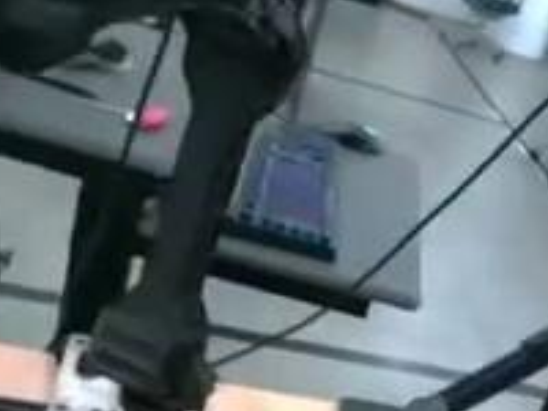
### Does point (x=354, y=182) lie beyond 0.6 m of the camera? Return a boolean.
true

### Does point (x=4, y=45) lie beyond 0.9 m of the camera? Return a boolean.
false

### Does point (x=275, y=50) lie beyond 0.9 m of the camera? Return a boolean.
false

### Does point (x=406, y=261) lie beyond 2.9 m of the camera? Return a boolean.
false

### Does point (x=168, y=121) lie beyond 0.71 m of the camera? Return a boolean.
true

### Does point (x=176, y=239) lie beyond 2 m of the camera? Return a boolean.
false

